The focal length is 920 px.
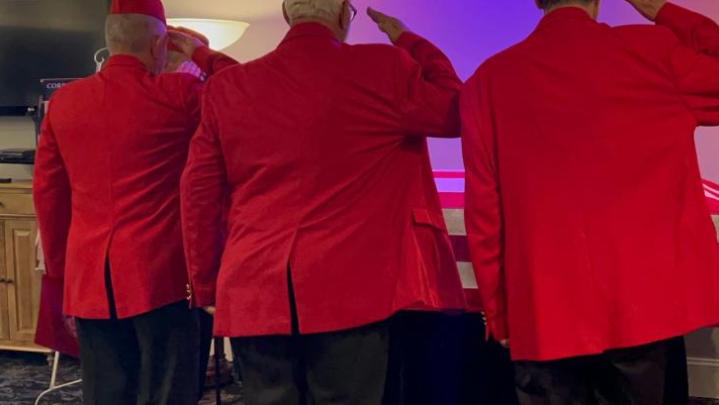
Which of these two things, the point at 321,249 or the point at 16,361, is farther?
the point at 16,361

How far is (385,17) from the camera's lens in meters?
2.36

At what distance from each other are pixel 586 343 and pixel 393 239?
0.50 metres

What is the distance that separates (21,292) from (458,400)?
2.48m

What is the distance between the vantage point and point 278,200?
2.08 meters

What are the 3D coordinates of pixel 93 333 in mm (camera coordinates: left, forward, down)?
(698, 2473, 344)

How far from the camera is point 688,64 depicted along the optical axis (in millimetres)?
1865

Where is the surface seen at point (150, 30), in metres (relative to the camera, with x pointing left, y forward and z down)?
(0.53, 2.41, -0.44)

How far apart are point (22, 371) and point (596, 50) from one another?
3.73 metres

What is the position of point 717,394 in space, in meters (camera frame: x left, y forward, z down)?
(-1.57, 3.93, 0.84)

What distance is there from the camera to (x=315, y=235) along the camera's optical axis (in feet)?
6.73

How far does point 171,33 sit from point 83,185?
54 centimetres

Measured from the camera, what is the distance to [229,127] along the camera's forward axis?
6.94 feet

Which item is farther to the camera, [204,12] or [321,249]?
[204,12]

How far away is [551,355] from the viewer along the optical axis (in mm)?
1914

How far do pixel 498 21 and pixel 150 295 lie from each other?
8.06 feet

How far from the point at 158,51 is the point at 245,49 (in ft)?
7.48

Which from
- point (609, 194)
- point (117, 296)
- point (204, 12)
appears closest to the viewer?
point (609, 194)

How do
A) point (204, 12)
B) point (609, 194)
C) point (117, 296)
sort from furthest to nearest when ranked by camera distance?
point (204, 12) > point (117, 296) > point (609, 194)

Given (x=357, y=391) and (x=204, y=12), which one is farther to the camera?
(x=204, y=12)

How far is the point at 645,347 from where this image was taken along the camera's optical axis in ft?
6.29

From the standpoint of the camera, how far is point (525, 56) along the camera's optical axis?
194cm

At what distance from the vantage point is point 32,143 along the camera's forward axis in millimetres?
5297
